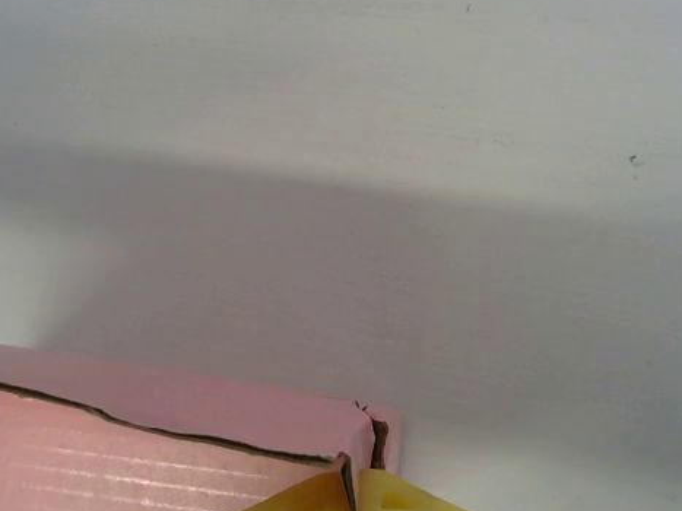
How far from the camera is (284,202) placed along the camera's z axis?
0.765ft

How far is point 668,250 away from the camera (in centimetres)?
20.8

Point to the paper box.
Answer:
[47, 472]

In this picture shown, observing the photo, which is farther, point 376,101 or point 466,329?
point 376,101

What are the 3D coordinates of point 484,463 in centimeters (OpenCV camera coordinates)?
(5.0, 7.2, 19.5)

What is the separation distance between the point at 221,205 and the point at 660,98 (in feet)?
0.593

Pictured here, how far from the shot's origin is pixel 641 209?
214mm

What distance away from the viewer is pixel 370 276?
220mm

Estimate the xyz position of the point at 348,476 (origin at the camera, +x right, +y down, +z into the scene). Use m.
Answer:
(0.001, 0.035, 0.087)

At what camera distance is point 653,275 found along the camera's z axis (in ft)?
0.678

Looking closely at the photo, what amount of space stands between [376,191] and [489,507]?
0.124 m

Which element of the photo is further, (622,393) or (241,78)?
(241,78)

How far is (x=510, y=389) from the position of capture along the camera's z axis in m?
0.201

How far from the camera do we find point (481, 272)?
0.215m

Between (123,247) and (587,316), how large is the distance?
184mm

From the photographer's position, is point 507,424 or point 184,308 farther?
point 184,308

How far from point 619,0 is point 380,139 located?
0.117m

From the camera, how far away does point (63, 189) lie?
0.248 meters
